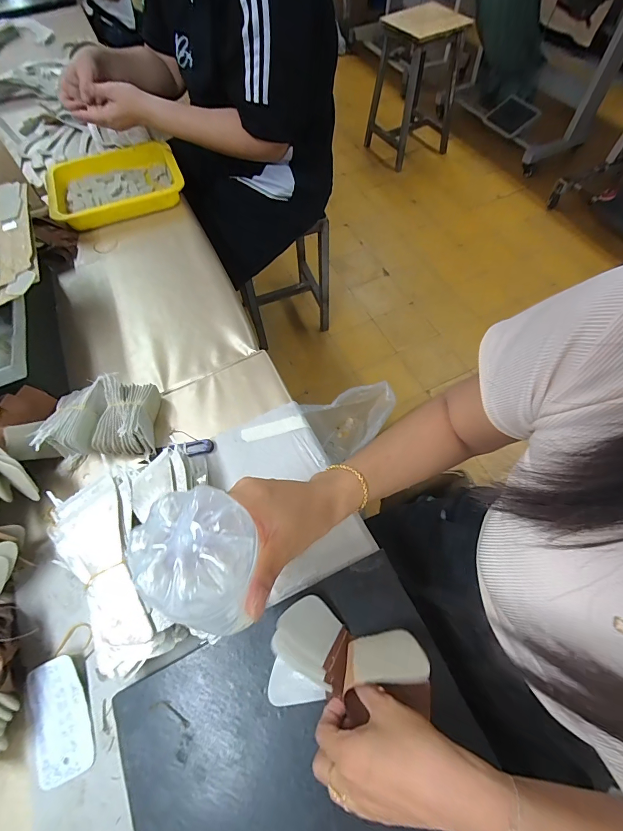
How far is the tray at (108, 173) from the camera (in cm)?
73.8
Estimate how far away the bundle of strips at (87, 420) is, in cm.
47.6
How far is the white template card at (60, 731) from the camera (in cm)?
35.7
